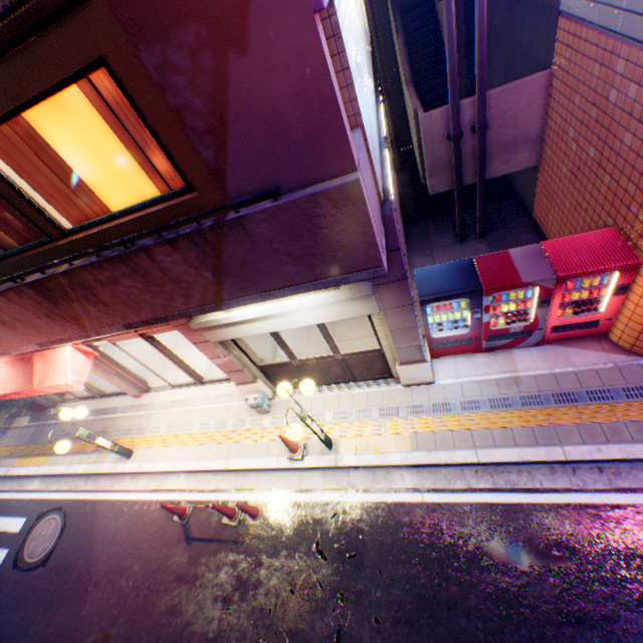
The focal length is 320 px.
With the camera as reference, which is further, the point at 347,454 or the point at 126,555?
the point at 126,555

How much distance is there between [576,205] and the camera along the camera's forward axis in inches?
262

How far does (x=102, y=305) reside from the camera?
4520 millimetres

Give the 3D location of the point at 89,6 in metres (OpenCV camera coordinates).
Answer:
(-2.24, -3.05, 3.11)

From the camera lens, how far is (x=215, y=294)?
13.6ft

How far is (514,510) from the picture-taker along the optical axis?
5438 millimetres

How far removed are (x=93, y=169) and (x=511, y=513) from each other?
884cm

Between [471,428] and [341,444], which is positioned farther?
[341,444]

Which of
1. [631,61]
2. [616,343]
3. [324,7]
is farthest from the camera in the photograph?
[616,343]

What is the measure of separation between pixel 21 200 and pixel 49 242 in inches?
31.7

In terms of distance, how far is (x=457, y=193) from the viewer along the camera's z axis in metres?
8.45

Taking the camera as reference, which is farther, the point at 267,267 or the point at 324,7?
the point at 267,267

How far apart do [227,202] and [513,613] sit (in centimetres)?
729

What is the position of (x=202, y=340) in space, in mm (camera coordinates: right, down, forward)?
(-2450, 383, 6617)

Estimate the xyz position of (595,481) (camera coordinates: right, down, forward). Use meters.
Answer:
(4.52, 2.64, 5.30)

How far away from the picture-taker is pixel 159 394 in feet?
33.0

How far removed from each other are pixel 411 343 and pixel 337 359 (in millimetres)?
1737

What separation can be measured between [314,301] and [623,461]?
5752 millimetres

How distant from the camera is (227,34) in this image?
226 centimetres

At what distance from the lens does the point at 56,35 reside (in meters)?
3.30

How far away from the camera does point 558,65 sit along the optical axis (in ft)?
21.0

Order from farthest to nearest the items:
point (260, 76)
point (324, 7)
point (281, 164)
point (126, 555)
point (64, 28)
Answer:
1. point (126, 555)
2. point (64, 28)
3. point (281, 164)
4. point (260, 76)
5. point (324, 7)

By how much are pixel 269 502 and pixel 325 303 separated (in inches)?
184
